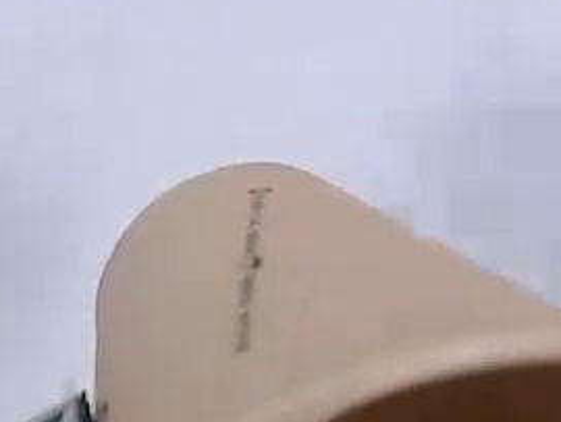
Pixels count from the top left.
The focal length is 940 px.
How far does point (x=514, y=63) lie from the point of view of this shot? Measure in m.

0.312m.

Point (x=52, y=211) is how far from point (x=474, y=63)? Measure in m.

0.150m.

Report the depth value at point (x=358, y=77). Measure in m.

0.319m.

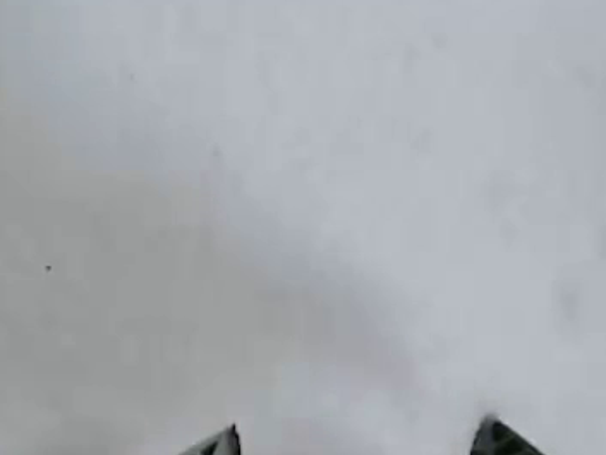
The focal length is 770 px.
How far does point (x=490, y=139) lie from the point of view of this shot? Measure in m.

0.148m.

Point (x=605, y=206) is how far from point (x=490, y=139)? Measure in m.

0.026m.

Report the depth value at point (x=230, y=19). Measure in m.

0.147m.

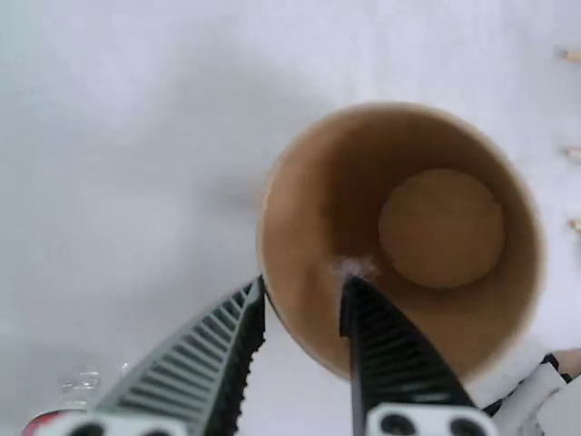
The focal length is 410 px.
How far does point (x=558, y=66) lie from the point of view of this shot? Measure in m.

0.169m.

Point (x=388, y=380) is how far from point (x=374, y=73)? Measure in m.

0.121m.

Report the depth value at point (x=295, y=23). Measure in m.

0.155m.

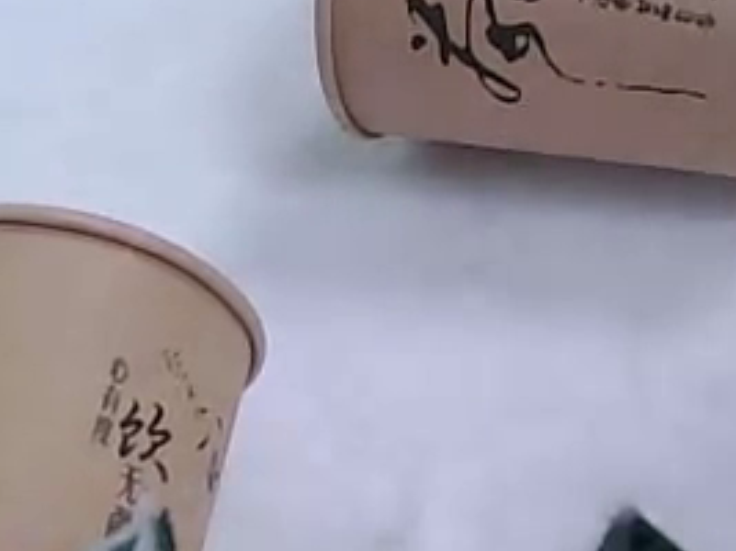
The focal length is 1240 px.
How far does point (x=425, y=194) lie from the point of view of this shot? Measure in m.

0.272m.

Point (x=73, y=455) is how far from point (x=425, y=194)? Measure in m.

0.124m.

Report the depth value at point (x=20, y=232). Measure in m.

0.173m.

